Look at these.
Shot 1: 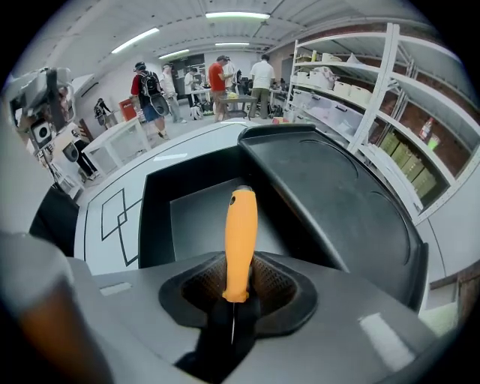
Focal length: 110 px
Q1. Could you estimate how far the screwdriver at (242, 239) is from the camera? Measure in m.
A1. 0.083

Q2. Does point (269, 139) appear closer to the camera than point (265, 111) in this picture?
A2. yes

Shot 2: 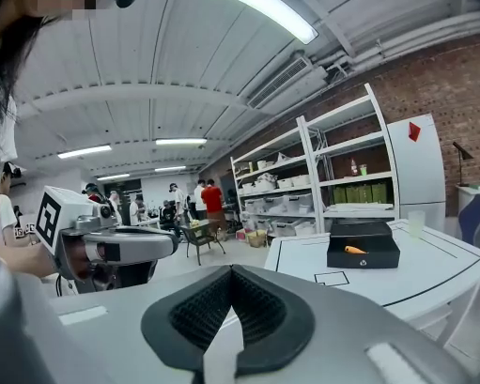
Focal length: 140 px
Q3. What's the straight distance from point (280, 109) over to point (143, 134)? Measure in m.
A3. 3.193

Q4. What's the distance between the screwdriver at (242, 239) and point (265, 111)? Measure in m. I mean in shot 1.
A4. 3.314

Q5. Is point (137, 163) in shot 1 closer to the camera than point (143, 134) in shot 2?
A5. yes

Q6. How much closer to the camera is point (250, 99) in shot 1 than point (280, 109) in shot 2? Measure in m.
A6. 1.018

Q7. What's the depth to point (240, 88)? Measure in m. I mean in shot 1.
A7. 2.363

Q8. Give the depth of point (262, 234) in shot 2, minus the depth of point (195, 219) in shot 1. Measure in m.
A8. 2.562

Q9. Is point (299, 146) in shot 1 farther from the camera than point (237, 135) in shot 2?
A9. no

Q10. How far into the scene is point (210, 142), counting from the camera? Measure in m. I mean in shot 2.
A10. 4.375

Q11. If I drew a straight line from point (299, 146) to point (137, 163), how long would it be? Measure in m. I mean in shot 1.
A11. 0.351

